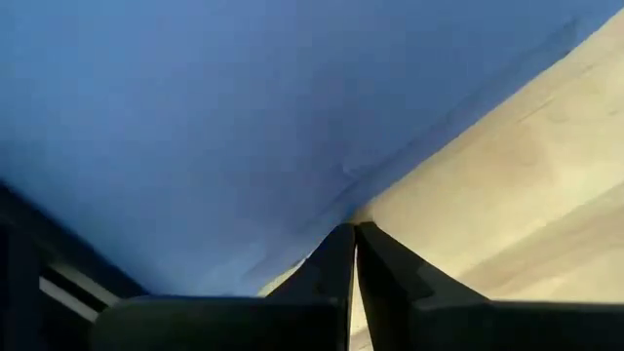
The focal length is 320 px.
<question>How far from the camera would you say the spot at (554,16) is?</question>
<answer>Roughly 82 mm from the viewpoint.</answer>
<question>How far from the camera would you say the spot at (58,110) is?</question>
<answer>Roughly 106 mm from the viewpoint.</answer>
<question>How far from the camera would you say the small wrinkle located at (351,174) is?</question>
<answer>Roughly 107 mm from the viewpoint.</answer>
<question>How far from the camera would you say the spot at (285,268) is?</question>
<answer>Roughly 123 mm from the viewpoint.</answer>
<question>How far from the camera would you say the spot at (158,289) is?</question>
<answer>Roughly 130 mm from the viewpoint.</answer>
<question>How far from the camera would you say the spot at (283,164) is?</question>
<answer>Roughly 107 mm from the viewpoint.</answer>
